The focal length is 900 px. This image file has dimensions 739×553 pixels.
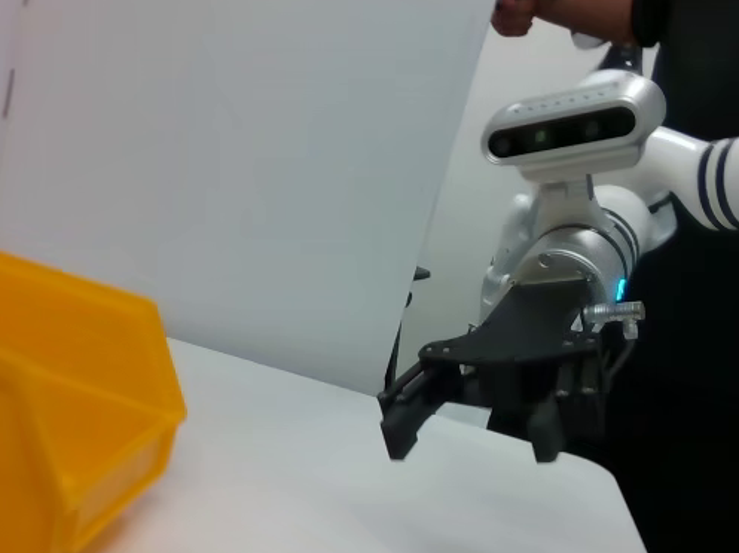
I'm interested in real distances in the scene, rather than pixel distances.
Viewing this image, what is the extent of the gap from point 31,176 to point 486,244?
190.1 cm

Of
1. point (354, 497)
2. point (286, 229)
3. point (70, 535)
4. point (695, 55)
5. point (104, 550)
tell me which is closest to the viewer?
point (70, 535)

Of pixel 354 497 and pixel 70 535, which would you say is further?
pixel 354 497

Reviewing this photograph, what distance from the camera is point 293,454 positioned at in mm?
663

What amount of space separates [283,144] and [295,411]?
0.250m

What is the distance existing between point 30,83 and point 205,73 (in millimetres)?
159

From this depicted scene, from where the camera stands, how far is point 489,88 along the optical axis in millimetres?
2563

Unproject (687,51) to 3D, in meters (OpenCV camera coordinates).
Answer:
(0.344, -0.244, 1.011)

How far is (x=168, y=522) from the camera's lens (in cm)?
52.3

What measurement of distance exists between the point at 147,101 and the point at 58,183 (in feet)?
0.376

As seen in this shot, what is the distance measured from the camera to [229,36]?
81.5cm

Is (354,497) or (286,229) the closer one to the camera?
(354,497)

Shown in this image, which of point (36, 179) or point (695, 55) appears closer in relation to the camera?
point (36, 179)

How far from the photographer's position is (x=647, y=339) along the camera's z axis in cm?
108.4

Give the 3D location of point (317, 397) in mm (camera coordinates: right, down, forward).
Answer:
(-46, 107, 794)

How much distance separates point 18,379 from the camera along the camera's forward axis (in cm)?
39.0

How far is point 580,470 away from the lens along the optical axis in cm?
79.1

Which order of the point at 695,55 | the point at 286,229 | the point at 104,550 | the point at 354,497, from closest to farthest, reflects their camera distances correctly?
the point at 104,550 → the point at 354,497 → the point at 286,229 → the point at 695,55

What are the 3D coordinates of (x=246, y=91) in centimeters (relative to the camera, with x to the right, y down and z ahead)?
(-11.2, -16.8, 82.4)

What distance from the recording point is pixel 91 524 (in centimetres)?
44.0

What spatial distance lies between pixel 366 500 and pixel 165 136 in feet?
1.310

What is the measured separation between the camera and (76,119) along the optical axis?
2.717ft

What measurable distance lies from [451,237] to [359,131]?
1.805m
